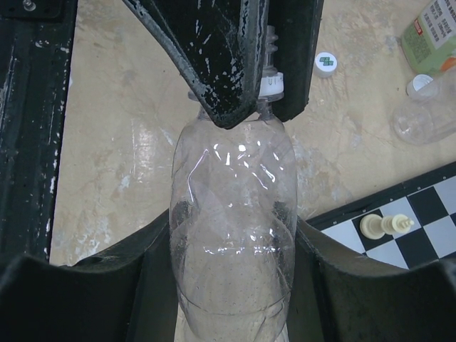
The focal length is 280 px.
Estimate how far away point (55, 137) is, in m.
0.312
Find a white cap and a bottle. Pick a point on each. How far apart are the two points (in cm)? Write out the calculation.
White cap: at (325, 65), depth ≈ 35.1 cm
Bottle: at (233, 206), depth ≈ 8.4 cm
Difference in the image plane ≈ 18.7 cm
Depth difference = 35.1 − 8.4 = 26.7 cm
Straight-line distance = √(difference in the image plane² + depth difference²) = √(18.7² + 26.7²) = 32.6 cm
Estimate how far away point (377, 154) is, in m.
0.339
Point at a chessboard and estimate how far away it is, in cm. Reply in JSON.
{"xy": [425, 197], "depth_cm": 30.8}
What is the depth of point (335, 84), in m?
0.358
